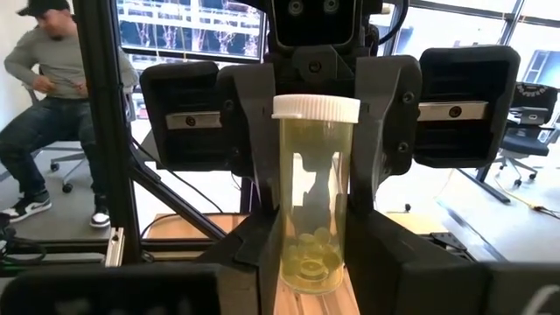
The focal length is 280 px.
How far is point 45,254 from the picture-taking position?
0.525 meters

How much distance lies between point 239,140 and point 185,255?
0.501m

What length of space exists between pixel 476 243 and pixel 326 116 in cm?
250.5

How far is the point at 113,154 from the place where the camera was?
42.3cm

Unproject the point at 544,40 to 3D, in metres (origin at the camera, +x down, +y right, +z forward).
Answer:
(-1.503, 3.325, 3.614)

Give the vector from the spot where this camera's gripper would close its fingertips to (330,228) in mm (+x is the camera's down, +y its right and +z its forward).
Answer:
(4, 4, -19)

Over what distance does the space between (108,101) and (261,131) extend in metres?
0.360

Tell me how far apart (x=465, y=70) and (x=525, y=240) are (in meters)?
2.749

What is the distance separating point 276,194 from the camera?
101mm

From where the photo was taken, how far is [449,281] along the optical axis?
0.144 ft

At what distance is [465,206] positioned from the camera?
2.508 metres

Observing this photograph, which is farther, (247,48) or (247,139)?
(247,48)

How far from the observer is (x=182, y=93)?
0.155 m

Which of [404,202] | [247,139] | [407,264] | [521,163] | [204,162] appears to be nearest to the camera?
[407,264]

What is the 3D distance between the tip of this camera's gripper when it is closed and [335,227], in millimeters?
19

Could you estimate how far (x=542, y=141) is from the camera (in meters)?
3.063

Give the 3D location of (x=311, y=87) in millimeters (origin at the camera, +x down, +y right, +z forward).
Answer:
(-37, 14, 151)

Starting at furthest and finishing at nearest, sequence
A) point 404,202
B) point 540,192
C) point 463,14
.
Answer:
point 463,14, point 540,192, point 404,202

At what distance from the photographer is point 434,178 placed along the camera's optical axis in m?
2.974

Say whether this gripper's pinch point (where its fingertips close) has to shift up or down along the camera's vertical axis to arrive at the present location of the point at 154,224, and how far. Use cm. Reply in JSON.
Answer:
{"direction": "down", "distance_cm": 13.3}

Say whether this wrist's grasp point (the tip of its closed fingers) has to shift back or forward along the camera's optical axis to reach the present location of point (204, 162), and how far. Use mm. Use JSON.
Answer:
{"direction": "forward", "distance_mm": 58}

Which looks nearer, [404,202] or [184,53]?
[404,202]

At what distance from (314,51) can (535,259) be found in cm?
263.2

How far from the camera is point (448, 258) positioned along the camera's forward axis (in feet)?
0.200

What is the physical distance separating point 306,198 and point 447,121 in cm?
10.8

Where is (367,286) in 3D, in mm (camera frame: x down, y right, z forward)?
(35, 22, 76)

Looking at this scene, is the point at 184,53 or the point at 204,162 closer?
the point at 204,162
